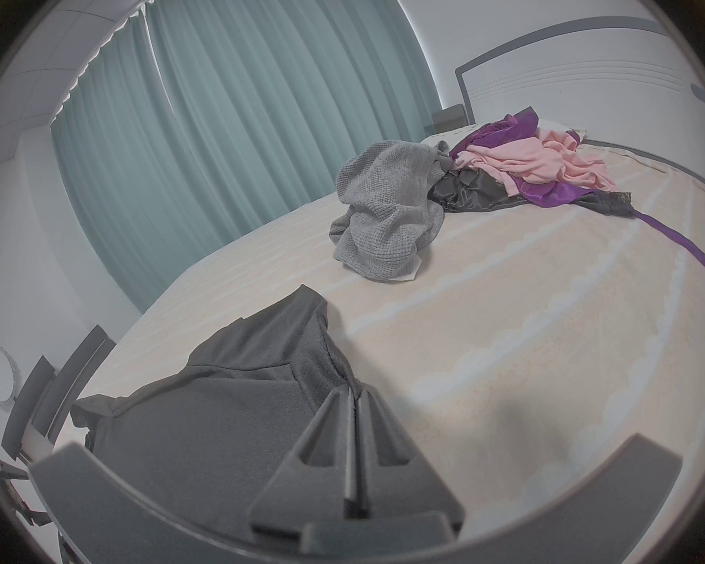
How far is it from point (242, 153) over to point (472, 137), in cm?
Best guess: 137.1 centimeters.
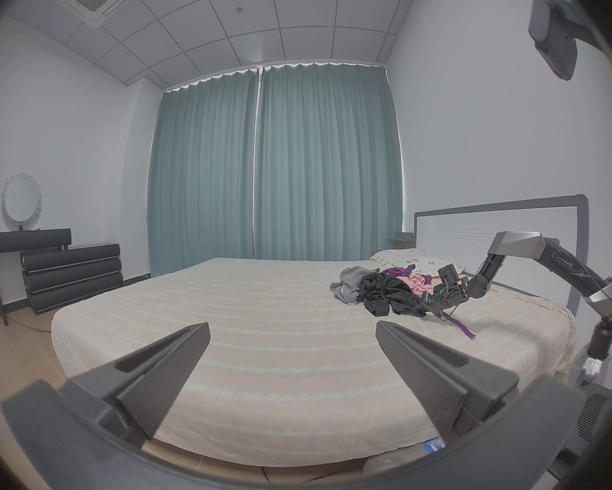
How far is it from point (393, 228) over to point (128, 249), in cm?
Best guess: 329.9 centimeters.
